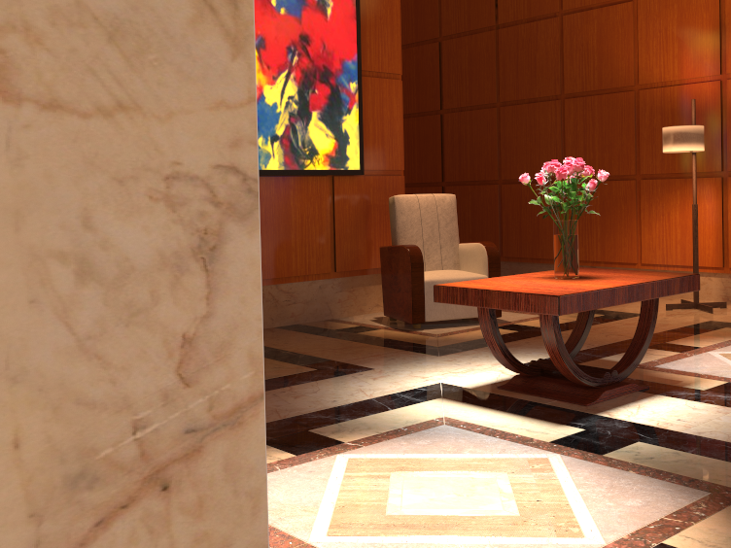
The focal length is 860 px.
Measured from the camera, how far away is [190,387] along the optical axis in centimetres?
59

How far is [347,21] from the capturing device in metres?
6.61

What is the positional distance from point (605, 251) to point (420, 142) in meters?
2.66

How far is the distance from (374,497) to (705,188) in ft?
17.9

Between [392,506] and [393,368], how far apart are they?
83.4 inches

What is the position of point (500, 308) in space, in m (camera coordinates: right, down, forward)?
(0.59, 0.15, 3.81)

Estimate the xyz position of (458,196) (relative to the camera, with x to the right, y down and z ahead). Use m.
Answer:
(1.01, -0.84, 9.37)

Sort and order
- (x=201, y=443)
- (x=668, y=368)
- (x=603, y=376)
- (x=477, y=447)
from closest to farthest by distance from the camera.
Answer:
(x=201, y=443)
(x=477, y=447)
(x=603, y=376)
(x=668, y=368)

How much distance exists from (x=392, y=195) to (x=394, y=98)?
0.81 meters

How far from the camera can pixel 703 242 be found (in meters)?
7.31

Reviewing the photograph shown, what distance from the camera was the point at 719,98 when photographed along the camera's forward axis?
23.2 feet

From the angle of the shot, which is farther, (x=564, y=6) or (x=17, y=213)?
(x=564, y=6)

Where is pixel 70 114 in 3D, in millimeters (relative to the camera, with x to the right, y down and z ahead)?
(-183, -99, 526)

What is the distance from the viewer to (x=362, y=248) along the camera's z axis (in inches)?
273

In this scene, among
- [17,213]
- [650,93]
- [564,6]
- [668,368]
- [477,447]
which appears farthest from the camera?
[564,6]

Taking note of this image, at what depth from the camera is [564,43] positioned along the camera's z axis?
816cm

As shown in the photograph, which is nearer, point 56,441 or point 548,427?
point 56,441

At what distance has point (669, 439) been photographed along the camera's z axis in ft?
11.1

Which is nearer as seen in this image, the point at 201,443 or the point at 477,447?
the point at 201,443

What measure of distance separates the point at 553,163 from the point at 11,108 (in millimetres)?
3886

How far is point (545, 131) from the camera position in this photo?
27.6 ft

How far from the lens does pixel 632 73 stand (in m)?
7.65

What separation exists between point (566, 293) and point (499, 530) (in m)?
1.37
